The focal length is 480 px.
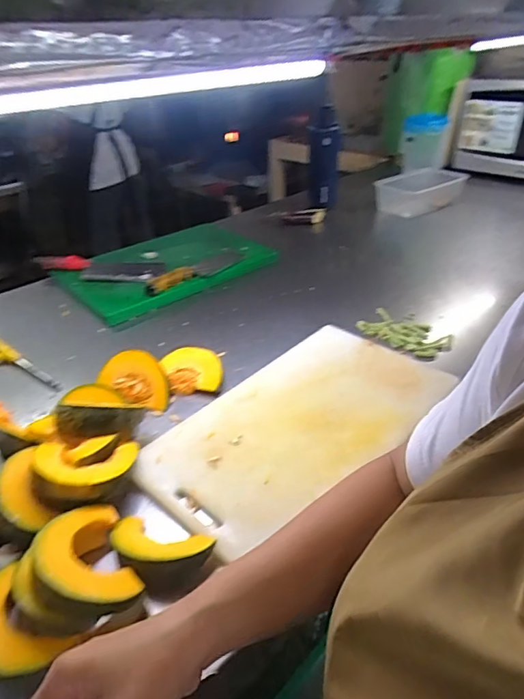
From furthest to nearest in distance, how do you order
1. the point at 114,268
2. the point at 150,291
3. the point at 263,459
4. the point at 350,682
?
the point at 114,268, the point at 150,291, the point at 263,459, the point at 350,682

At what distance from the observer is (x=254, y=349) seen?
2.824ft

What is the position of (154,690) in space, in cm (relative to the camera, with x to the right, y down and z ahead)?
(-6.0, 19.0, 26.7)

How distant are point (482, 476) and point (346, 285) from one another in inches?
35.80

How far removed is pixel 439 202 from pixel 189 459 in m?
1.305

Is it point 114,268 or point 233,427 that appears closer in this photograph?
point 233,427

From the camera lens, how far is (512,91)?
1.710 m

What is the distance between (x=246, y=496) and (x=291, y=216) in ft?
3.633

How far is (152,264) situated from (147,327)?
27.5cm

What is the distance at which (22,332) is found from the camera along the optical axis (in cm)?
92.0

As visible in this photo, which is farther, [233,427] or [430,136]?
[430,136]

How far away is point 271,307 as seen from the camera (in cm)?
100.2

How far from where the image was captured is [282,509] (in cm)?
55.1

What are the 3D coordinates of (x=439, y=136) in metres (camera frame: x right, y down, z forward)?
(0.669, -0.803, 1.810)

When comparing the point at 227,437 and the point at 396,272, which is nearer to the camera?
the point at 227,437

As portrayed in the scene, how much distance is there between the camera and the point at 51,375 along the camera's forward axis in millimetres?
818

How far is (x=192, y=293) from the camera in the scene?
1045mm

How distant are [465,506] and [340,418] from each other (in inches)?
17.41

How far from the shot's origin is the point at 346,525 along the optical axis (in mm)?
346

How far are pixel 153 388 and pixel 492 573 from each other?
60.0 cm

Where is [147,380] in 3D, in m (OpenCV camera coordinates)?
(-0.177, 0.048, 0.741)

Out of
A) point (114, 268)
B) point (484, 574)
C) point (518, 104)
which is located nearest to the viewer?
point (484, 574)

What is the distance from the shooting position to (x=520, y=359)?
243mm
